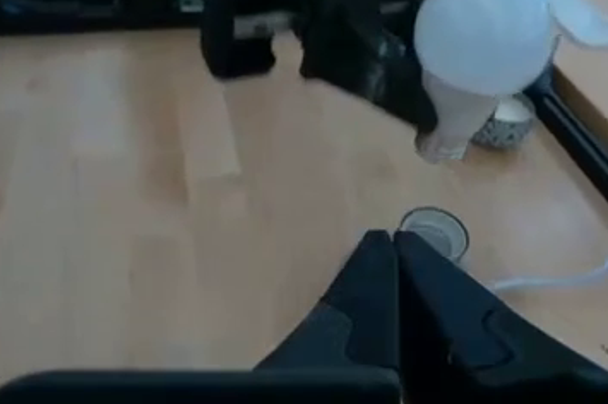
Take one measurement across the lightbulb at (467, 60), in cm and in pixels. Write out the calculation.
True size ≈ 5.6 cm
Opposite edges: (420, 61), (550, 59)
Size in pixels = √((550 - 420)² + (61 - 59)²) = 130 px
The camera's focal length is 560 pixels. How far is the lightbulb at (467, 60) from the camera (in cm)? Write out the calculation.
Depth = focal length × true size / size in pixels = 560 × 5.6 / 130 = 24.1 cm
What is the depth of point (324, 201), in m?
0.44
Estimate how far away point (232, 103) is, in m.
0.52
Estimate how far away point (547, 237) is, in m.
0.44
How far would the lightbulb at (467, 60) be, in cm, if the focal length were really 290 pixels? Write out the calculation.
Depth = focal length × true size / size in pixels = 290 × 5.6 / 130 = 12.5 cm
